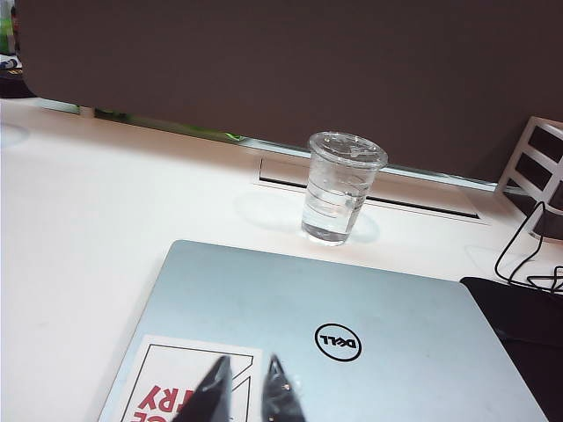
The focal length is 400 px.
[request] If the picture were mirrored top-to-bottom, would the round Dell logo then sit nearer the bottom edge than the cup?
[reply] no
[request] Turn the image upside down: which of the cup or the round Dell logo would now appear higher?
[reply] the round Dell logo
